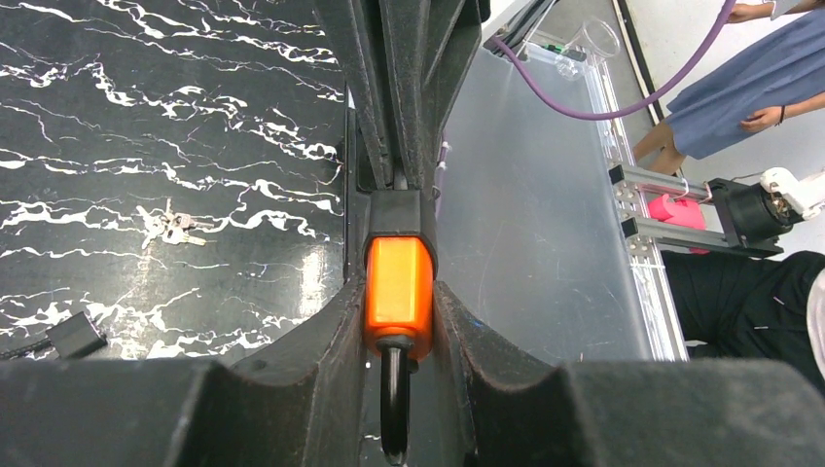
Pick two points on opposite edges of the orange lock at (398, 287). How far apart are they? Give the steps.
Actual size ≈ 2.7 cm
Endpoints: (398, 335), (400, 238)
Apparent size = √((400 - 398)² + (335 - 238)²) = 97 px
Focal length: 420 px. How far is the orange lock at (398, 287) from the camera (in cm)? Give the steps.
Distance = focal length × actual size / apparent size = 420 × 2.7 / 97 = 11.7 cm
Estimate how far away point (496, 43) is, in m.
0.771
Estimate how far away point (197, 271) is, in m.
0.443
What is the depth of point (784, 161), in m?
1.831
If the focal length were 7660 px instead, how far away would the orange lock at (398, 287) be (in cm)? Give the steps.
Distance = focal length × actual size / apparent size = 7660 × 2.7 / 97 = 213.2 cm
